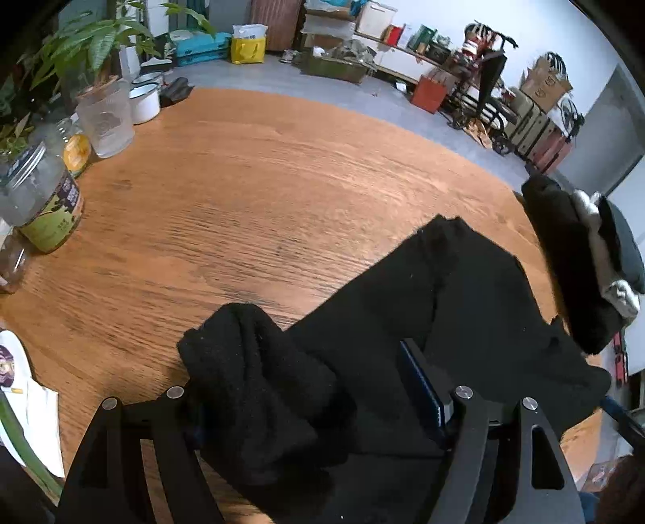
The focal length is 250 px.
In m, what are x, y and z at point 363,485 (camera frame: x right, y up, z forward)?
(0.030, -0.145, 0.127)

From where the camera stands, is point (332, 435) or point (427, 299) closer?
point (332, 435)

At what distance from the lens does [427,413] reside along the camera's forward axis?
7.4cm

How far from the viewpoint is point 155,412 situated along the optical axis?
60 millimetres

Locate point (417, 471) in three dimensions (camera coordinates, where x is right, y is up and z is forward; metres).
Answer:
(0.076, -0.149, 0.137)

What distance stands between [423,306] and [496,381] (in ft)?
0.401

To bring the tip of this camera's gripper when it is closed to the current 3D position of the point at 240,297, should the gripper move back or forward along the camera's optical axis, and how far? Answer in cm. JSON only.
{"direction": "forward", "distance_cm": 6.1}

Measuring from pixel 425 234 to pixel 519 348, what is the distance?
0.188m

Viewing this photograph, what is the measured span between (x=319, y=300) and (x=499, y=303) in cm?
22.5

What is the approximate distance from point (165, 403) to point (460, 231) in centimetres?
33.7

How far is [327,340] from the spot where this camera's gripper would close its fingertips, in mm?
52

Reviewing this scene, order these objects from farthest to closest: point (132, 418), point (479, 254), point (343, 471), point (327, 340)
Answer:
1. point (479, 254)
2. point (327, 340)
3. point (343, 471)
4. point (132, 418)

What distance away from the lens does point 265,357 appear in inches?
5.19

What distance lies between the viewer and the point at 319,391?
0.141 metres

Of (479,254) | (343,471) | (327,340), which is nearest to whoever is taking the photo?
(343,471)

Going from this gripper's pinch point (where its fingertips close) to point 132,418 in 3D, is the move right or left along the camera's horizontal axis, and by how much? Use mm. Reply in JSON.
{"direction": "left", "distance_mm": 68}

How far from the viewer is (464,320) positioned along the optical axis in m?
0.219

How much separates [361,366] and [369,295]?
6.4 cm

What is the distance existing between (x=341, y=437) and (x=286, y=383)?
0.060m

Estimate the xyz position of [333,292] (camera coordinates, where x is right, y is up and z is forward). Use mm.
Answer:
(11, -10, 213)

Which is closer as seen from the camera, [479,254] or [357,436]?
[357,436]

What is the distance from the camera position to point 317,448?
135 millimetres

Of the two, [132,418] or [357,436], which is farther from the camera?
[357,436]

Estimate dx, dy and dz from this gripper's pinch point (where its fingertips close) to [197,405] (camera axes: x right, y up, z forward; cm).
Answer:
(-4.6, -1.2, -5.6)

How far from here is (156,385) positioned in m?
0.142

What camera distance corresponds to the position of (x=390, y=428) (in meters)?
0.153

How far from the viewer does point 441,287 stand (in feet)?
0.750
